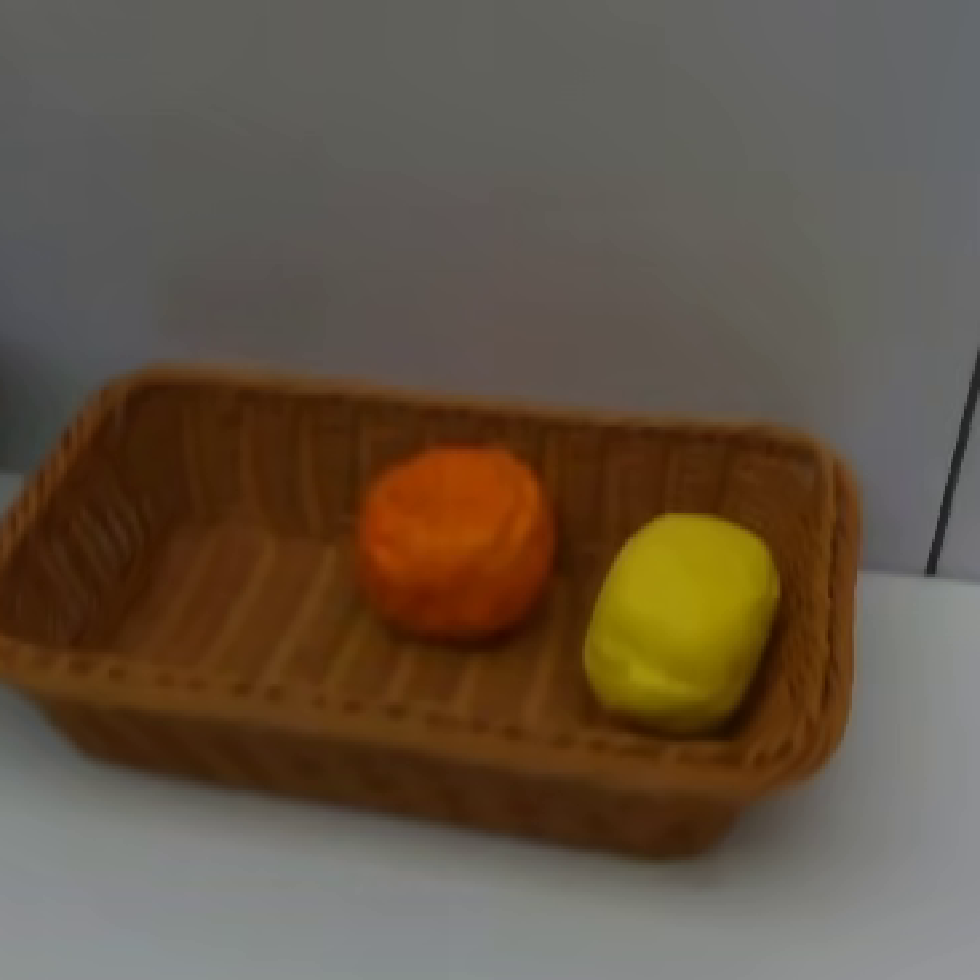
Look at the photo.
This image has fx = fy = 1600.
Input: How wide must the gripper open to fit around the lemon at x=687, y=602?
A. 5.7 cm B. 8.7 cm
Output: A
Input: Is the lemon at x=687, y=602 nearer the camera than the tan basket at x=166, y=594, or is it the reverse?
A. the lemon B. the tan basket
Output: A
